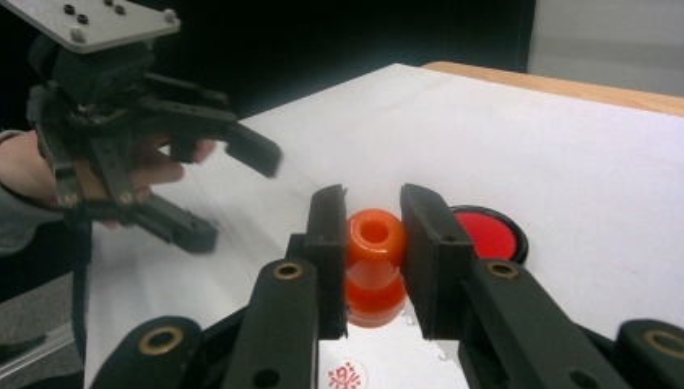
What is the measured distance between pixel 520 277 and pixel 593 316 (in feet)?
0.508

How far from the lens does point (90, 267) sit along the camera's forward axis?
29.2 centimetres

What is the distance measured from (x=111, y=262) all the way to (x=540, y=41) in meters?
1.741

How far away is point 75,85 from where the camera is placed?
17.7 centimetres

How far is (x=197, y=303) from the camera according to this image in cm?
23.7

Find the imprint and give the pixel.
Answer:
(346, 378)

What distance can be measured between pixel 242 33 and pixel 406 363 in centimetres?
65.6

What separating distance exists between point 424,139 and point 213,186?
22.7 centimetres

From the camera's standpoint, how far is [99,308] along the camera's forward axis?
24.9 centimetres

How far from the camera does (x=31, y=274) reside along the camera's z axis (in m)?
1.106

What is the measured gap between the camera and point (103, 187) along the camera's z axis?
18.0 cm

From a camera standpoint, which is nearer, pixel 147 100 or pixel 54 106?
pixel 54 106

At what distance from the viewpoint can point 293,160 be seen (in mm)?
386

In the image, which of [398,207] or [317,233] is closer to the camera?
[317,233]

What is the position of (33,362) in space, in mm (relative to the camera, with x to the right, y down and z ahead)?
(-931, 505, 1060)

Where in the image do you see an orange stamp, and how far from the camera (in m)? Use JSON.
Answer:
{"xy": [374, 269], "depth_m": 0.091}

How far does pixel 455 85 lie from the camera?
484 millimetres

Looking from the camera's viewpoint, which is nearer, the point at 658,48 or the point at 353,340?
the point at 353,340

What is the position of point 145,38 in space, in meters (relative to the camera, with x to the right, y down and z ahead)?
(-0.101, -0.080, 0.181)
